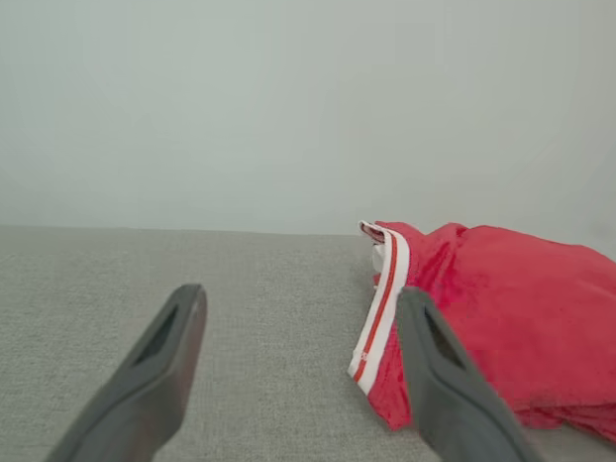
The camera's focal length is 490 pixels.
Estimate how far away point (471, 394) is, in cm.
7.6
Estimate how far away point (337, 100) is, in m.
0.63
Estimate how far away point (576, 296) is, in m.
0.29
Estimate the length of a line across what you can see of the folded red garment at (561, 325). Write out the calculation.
Real size ≈ 12.2 cm
Endpoints: (543, 429), (576, 245)
Size in the image = √((576 - 543)² + (429 - 245)²) = 187 px
